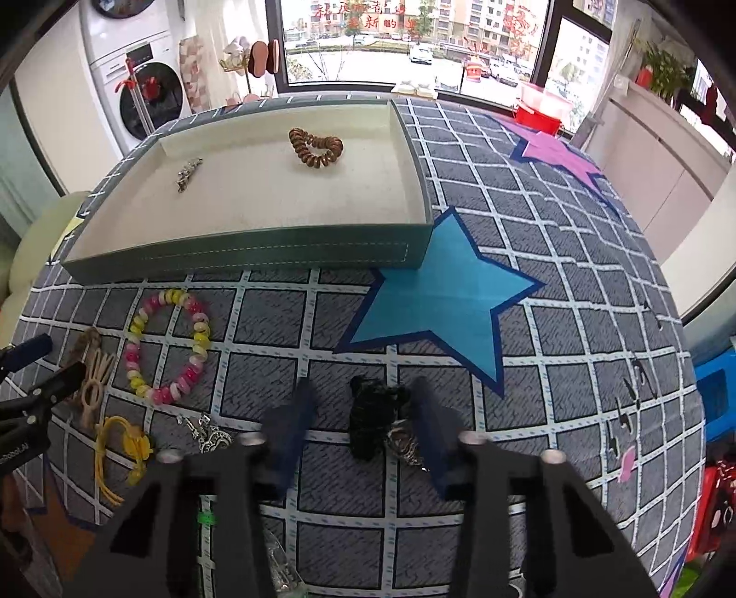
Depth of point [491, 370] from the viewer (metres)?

0.132

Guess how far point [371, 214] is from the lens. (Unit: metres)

0.183

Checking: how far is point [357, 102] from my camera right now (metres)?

0.235

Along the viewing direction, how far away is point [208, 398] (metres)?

0.123

